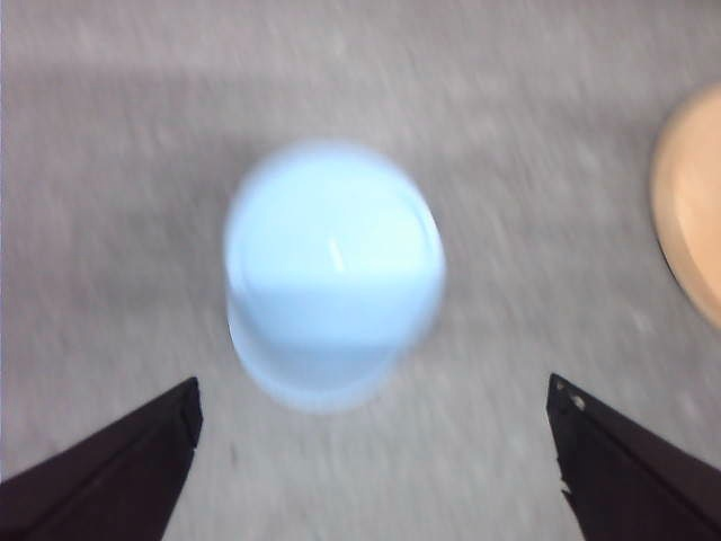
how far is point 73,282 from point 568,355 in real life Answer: approx 23.5 cm
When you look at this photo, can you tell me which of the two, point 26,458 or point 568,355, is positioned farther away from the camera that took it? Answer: Point 568,355 is farther.
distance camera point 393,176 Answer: Approximately 14.3 cm.
